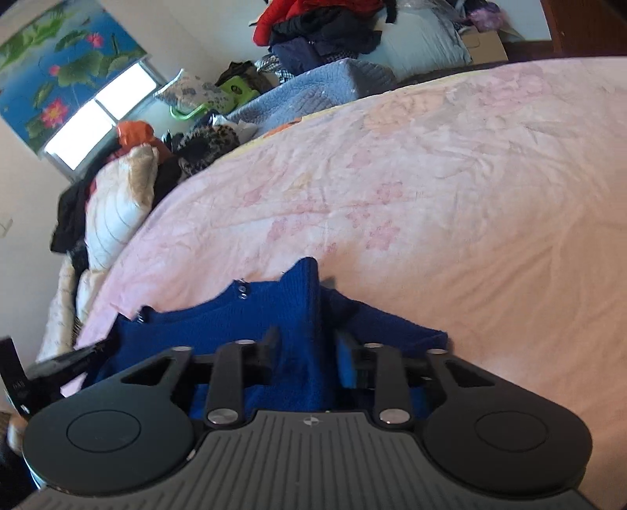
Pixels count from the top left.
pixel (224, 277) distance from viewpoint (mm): 270
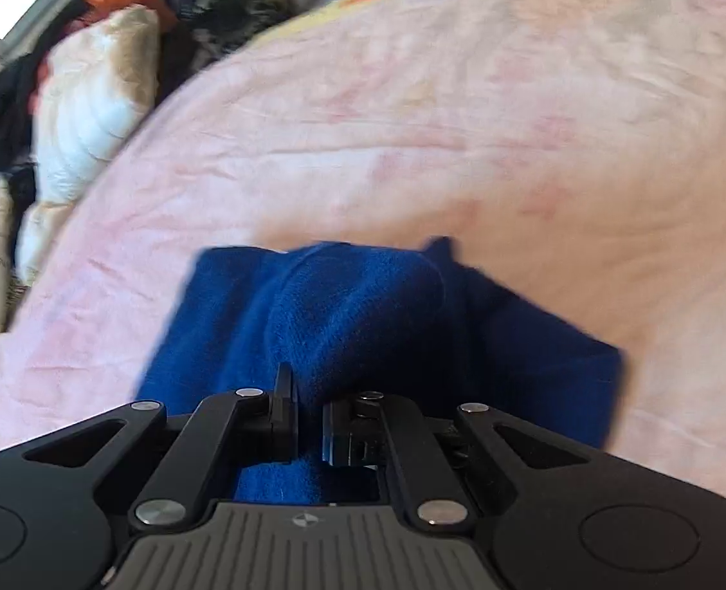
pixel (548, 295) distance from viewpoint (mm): 193
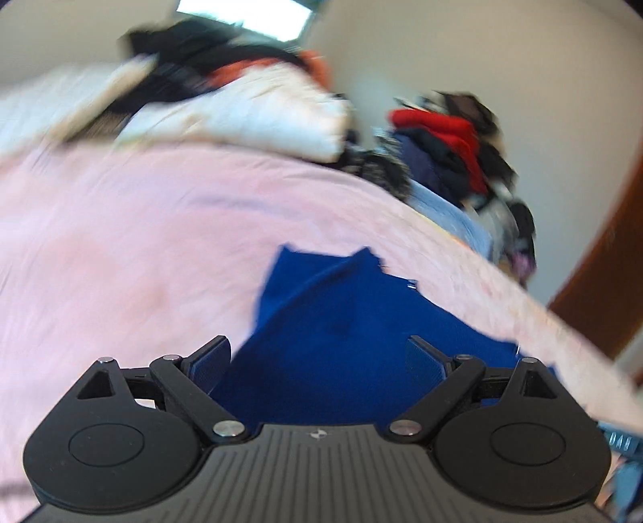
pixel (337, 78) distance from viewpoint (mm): 2367
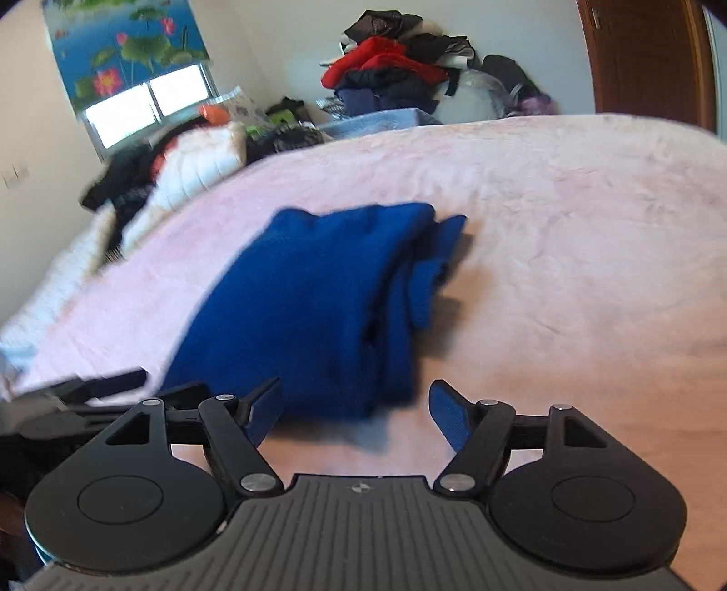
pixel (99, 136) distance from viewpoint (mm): 1489
